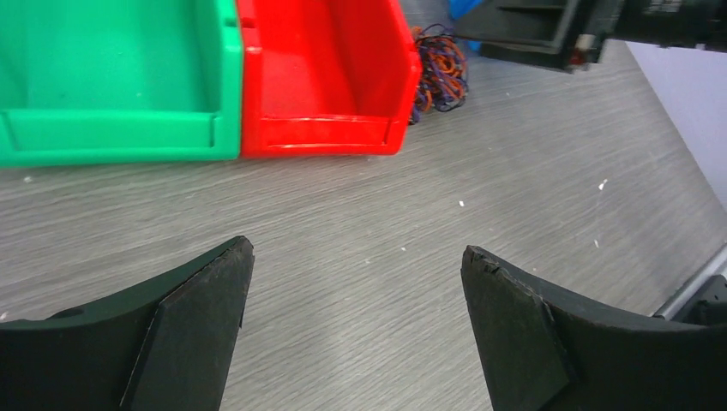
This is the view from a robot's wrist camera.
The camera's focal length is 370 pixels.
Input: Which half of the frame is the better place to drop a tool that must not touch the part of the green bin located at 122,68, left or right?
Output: Right.
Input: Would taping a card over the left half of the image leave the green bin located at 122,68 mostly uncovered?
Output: No.
